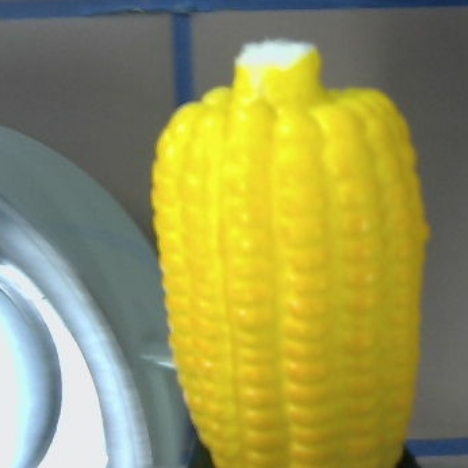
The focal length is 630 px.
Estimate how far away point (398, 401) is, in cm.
11.6
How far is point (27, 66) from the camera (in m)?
0.320
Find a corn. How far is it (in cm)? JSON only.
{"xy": [291, 229], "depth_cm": 10.2}
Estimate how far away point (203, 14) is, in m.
0.319
